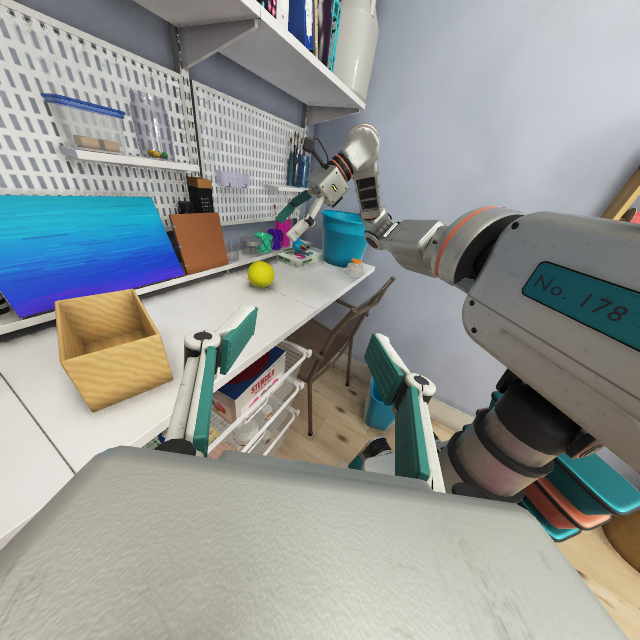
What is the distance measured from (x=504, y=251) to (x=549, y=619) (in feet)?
1.650

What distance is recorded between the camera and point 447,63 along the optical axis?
2.863 ft

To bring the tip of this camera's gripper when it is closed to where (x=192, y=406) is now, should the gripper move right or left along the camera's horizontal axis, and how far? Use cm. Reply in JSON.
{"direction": "left", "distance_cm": 3.9}

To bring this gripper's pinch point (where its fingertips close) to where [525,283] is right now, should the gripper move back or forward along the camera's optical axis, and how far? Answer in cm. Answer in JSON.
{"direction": "forward", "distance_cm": 20.4}

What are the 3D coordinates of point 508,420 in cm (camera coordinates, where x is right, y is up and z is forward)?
(37.0, -19.7, 44.1)

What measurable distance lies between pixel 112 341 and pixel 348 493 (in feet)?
2.150

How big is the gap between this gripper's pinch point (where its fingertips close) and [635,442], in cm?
42.1

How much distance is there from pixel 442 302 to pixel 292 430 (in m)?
1.134

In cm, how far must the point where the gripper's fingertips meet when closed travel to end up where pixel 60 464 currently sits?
42.1

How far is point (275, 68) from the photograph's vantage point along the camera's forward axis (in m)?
0.729

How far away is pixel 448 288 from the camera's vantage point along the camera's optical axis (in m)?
1.191

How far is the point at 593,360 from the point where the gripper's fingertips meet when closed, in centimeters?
39.9

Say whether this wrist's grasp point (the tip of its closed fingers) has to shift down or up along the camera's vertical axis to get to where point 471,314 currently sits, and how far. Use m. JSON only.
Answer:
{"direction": "up", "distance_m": 0.028}

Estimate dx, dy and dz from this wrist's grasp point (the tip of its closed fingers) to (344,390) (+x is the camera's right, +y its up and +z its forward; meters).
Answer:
(0.186, -0.503, 1.484)

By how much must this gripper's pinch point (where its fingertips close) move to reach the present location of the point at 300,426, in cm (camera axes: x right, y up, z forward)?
(-11.4, -63.4, 120.0)

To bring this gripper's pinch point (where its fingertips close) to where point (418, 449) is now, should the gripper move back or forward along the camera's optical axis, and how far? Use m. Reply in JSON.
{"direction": "back", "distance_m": 0.088}

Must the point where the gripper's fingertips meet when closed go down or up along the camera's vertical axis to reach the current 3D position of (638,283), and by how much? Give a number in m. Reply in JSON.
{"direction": "up", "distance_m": 0.059}

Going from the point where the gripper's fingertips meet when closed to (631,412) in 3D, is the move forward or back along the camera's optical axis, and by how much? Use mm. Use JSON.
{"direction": "forward", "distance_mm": 103}

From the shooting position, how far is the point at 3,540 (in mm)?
251

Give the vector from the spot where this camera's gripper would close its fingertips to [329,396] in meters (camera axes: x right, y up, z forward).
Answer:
(0.072, -0.525, 1.419)
